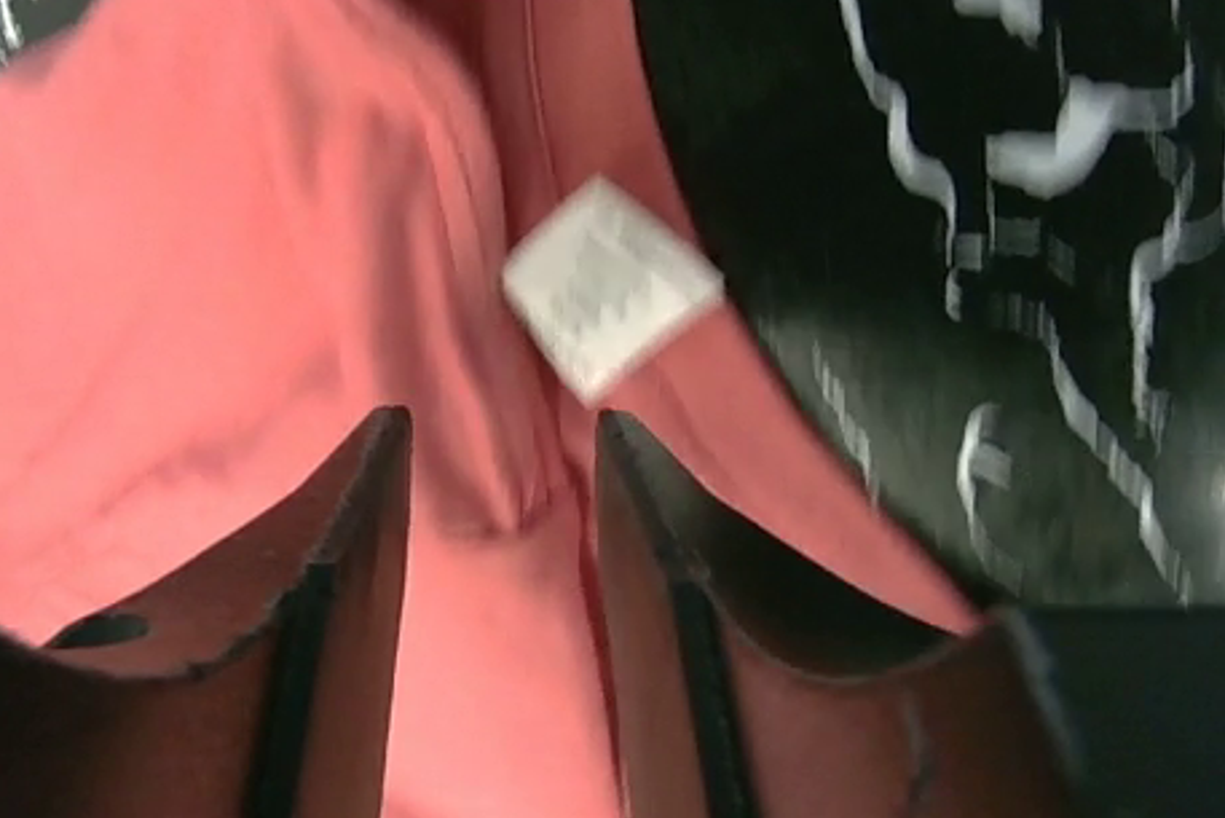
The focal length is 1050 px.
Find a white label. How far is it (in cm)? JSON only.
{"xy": [609, 282], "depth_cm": 16.6}
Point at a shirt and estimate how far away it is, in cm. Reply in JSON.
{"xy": [180, 229], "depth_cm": 21.5}
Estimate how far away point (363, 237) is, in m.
0.16
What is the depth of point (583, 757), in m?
0.20
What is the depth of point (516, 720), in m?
0.21
